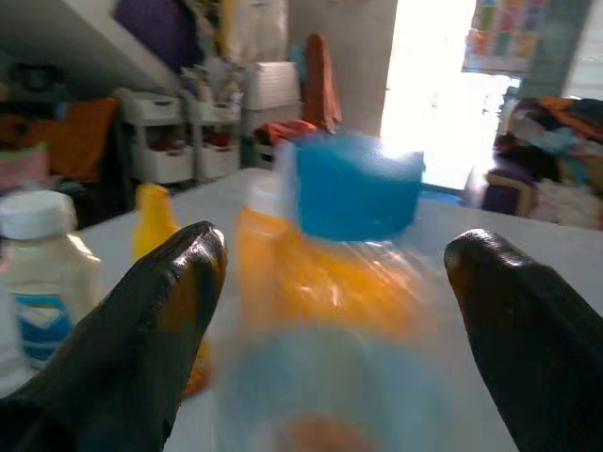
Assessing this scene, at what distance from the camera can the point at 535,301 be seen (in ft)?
0.222

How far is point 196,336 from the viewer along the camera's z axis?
0.081m

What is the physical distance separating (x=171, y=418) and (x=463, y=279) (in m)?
0.071

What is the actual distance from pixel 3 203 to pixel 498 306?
0.269m

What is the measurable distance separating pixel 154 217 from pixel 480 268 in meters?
0.187

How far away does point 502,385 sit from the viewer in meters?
0.078

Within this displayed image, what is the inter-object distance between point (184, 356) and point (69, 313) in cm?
23.2

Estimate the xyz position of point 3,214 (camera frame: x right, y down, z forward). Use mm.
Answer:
(-175, -4, 222)

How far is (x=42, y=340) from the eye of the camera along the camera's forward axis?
0.820ft

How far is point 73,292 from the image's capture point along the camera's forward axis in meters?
0.258

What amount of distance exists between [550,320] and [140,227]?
0.680 feet

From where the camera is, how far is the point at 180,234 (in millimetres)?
88

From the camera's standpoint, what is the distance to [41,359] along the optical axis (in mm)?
256

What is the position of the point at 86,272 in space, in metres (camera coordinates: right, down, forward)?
(-0.153, 0.037, 0.270)

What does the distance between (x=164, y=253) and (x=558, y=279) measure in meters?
0.076

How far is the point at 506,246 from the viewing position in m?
0.086

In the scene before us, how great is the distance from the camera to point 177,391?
72 millimetres

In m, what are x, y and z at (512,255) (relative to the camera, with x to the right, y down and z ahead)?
(0.045, 0.007, 0.081)
